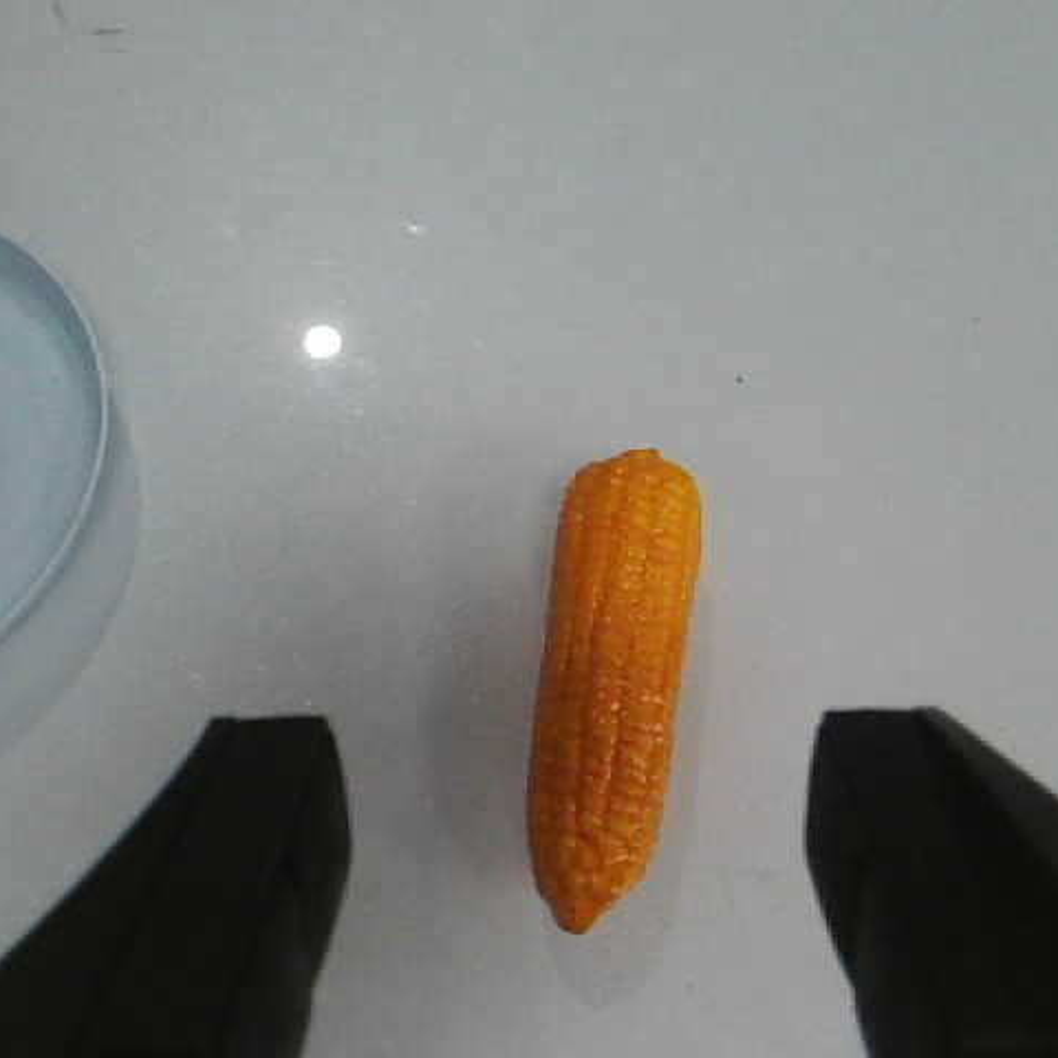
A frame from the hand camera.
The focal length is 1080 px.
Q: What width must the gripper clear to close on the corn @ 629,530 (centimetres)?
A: about 3.8 centimetres
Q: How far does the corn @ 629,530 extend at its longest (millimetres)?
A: about 136 millimetres
